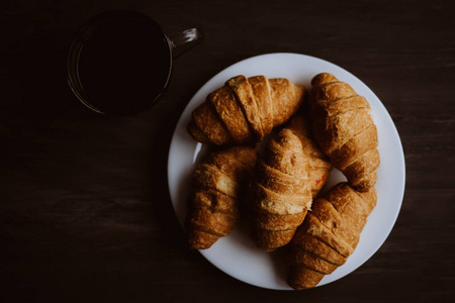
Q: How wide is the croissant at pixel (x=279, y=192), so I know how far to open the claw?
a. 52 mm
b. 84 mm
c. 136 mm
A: a.
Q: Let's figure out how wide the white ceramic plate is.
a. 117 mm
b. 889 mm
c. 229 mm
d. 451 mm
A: c.
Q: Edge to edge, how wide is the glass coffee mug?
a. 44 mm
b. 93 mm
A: b.
